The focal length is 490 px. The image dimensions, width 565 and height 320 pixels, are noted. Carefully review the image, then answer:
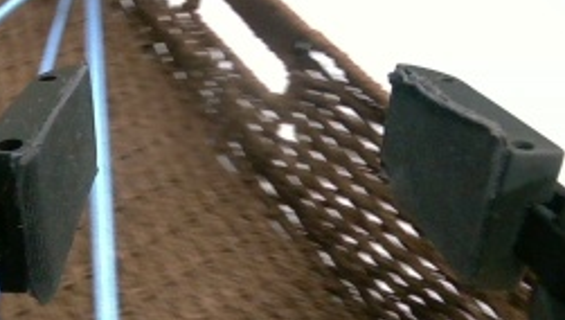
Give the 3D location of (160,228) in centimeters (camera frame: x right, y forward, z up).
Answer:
(-6.8, 26.7, -3.8)

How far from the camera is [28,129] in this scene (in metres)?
0.078

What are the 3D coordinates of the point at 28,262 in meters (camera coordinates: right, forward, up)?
(-0.042, 0.077, -0.017)

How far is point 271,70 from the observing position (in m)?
0.258

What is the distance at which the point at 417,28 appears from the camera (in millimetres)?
468

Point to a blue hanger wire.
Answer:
(102, 244)

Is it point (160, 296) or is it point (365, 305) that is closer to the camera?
point (160, 296)

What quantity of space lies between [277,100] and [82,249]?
0.130 m

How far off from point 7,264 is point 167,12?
0.842ft

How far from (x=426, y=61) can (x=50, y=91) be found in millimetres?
396

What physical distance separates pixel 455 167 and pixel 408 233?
5.52 inches

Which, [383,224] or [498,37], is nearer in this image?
[383,224]

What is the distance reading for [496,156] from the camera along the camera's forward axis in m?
0.086

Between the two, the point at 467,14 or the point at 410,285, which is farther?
the point at 467,14

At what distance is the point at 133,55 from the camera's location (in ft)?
1.095

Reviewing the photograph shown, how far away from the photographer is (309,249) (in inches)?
11.31

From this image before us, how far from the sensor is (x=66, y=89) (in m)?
0.092

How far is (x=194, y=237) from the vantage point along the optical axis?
0.271 metres
